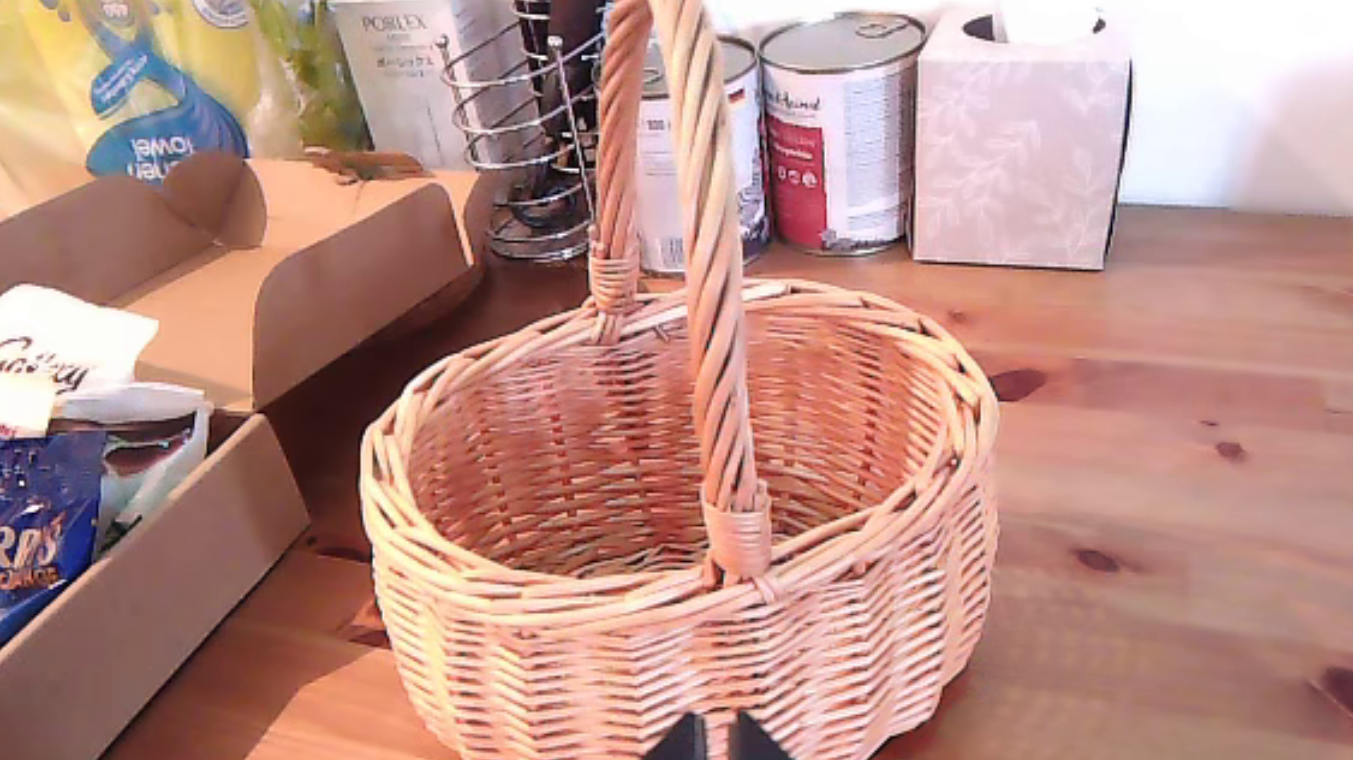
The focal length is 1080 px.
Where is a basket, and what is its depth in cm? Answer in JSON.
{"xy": [551, 583], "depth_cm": 30.1}
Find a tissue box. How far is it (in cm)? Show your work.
Pixel: (1022, 121)
Edge pixels: (1015, 263), (1027, 44)
Span in pixels = √((1027 - 1015)² + (263 - 44)²) = 219 px
Real span ≈ 12.2 cm
Depth = focal length × real span / span in pixels = 1080 × 12.2 / 219 = 60.2 cm
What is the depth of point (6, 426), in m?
0.485
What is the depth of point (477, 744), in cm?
34.7
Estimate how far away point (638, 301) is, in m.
0.439
